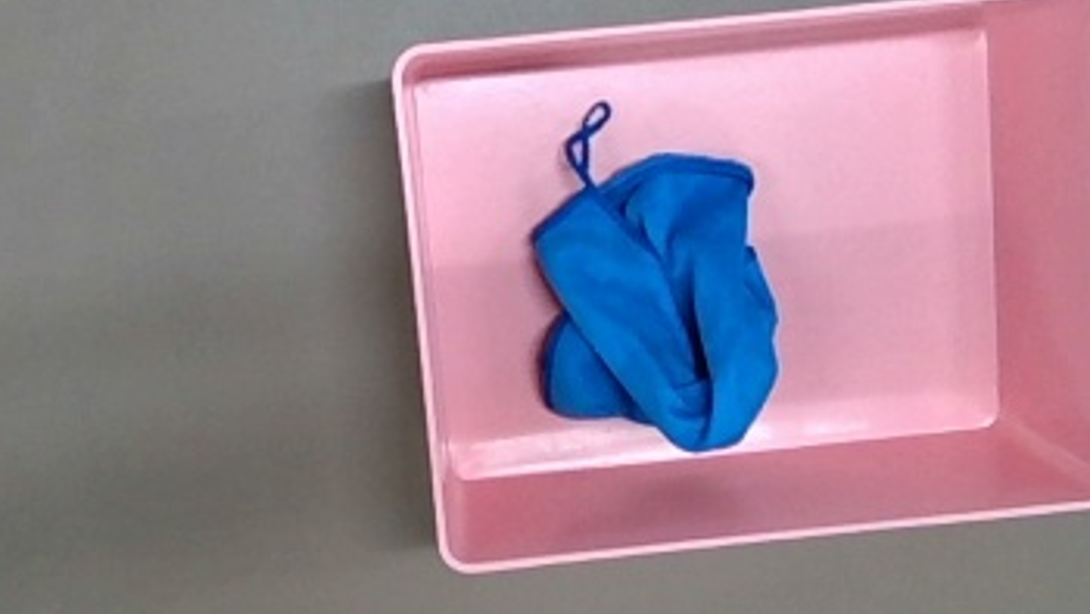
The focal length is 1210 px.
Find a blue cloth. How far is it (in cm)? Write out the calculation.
Pixel: (661, 338)
Edges: (548, 282), (759, 271)
Size in the image = sqrt((759 - 548)^2 + (282 - 271)^2) = 211 px
Real size ≈ 10.8 cm
Depth = focal length * real size / size in the image = 1210 * 10.8 / 211 = 61.9 cm
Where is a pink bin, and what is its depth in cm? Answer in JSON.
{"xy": [932, 141], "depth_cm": 62.4}
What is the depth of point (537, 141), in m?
0.62
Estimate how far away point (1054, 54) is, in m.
0.57
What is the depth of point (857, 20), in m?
0.56
